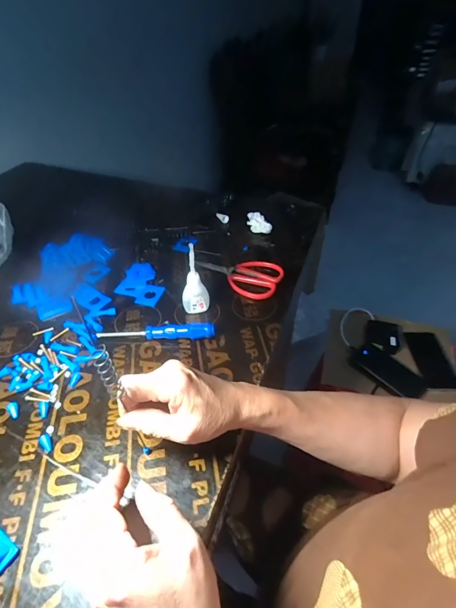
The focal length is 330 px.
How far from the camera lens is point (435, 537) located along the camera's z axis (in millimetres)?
215

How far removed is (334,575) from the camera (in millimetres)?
260

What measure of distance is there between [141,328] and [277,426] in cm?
22.1

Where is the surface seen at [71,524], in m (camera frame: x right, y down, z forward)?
(-0.133, 0.188, 0.284)

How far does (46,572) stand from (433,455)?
0.330 meters

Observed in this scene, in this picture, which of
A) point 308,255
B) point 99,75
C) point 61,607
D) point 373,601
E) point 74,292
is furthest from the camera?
point 308,255

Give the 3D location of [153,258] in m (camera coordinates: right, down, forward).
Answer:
(-0.126, -0.077, 0.564)

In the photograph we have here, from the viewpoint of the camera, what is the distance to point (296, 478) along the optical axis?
0.505m

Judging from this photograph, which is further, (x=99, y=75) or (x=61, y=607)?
(x=99, y=75)

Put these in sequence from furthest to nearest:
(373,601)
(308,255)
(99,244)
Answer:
(308,255)
(99,244)
(373,601)

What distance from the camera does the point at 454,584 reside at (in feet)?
0.606

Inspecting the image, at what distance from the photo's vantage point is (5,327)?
0.457 metres

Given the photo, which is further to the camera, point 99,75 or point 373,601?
point 99,75

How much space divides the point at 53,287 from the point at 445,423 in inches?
20.64

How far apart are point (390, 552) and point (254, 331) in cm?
26.1

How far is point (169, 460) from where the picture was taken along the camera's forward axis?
323 mm

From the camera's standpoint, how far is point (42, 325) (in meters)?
0.458

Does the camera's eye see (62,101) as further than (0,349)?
Yes

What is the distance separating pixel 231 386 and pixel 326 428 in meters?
0.111

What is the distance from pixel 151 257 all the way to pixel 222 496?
385 millimetres

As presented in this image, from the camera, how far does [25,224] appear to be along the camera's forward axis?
2.472 ft

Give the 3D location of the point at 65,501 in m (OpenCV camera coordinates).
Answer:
(-0.146, 0.178, 0.298)

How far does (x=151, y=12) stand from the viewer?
0.536 metres
